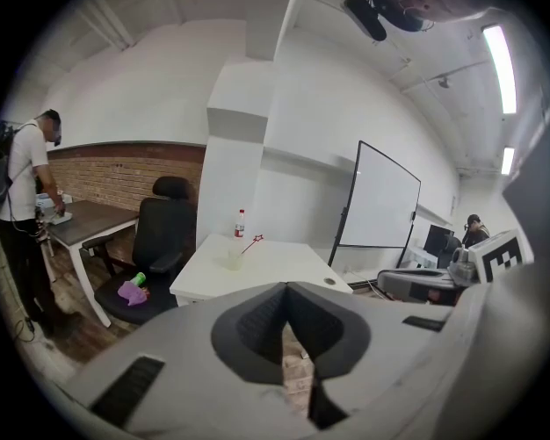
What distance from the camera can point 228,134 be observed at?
0.788 m

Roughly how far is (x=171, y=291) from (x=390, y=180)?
1681mm

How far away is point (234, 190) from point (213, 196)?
15.8 centimetres

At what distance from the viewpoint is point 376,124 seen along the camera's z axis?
1.001 meters

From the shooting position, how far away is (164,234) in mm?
829

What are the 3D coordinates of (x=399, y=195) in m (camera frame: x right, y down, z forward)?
(1.276, -0.250, 1.045)

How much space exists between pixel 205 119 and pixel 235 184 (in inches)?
22.95

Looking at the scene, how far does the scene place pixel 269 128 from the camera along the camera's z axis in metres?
0.859

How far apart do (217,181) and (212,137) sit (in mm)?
318

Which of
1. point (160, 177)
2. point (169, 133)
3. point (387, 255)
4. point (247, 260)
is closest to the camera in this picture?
point (247, 260)

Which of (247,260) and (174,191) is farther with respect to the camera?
(174,191)

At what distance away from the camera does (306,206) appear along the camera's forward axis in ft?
3.971

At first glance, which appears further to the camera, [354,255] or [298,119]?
[354,255]

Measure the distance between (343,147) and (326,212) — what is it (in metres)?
0.630

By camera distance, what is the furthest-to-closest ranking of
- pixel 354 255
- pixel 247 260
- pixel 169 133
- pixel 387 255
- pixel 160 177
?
pixel 387 255, pixel 354 255, pixel 160 177, pixel 169 133, pixel 247 260

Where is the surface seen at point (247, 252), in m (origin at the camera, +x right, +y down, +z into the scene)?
(-0.164, 0.193, 0.764)

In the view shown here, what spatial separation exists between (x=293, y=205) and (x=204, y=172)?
2.560 feet

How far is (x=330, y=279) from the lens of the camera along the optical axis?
61.5 cm

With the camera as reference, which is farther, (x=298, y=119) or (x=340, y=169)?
(x=340, y=169)

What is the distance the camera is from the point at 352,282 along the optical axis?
5.300 ft

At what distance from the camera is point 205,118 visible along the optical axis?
78.6 centimetres

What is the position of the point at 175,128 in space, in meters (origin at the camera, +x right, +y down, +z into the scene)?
(-0.770, -0.699, 0.755)

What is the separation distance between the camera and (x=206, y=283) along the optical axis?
0.438 m
